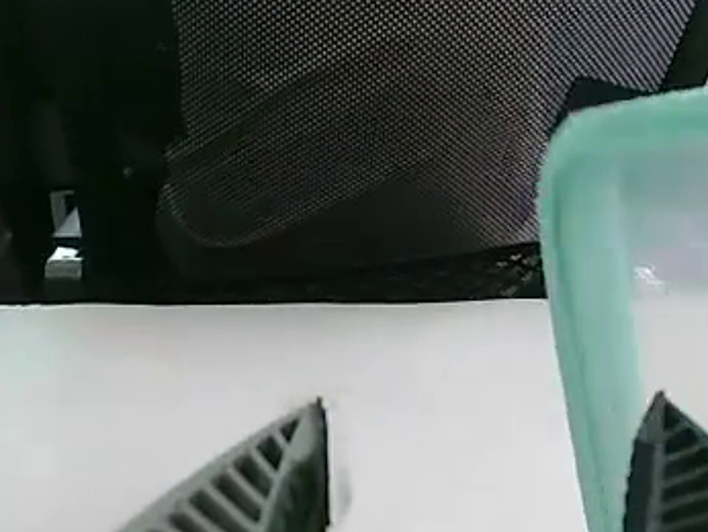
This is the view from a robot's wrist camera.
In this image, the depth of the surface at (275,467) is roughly 11.4 centimeters.
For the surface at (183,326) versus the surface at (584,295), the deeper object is the surface at (183,326).
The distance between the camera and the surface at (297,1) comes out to 58.6 centimeters.
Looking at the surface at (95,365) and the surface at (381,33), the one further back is the surface at (381,33).
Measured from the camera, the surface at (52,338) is 46.5 centimeters away.
